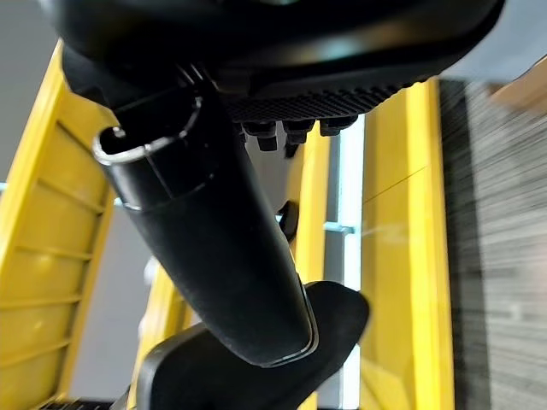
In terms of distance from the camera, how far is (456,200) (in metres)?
0.955

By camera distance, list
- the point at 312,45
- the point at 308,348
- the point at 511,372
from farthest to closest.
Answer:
the point at 511,372 > the point at 308,348 > the point at 312,45

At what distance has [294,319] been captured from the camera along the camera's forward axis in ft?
0.302

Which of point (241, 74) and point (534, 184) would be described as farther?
point (534, 184)

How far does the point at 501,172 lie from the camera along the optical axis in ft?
2.647

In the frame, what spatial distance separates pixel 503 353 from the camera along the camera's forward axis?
28.27 inches

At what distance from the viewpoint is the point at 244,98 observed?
0.068m

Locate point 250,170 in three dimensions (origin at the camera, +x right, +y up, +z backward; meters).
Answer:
(-0.006, 0.011, -0.071)

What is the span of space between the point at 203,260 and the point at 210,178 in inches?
0.92

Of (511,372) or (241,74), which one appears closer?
(241,74)

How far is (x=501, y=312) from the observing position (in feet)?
2.449

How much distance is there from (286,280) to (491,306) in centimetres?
99.3

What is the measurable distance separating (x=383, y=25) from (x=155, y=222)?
63 mm

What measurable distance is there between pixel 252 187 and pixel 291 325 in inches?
2.11

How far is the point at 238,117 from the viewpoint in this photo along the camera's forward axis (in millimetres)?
79

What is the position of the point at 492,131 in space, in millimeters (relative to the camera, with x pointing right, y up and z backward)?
(730, 259, -853)

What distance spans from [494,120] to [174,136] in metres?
1.133

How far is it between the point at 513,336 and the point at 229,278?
984 millimetres

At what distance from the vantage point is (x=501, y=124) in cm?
82.6

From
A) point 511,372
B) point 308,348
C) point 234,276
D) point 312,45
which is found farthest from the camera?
point 511,372

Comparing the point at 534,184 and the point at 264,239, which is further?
the point at 534,184

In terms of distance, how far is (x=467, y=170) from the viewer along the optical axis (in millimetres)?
931

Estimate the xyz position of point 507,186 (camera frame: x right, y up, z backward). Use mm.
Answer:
(713, 71, -780)
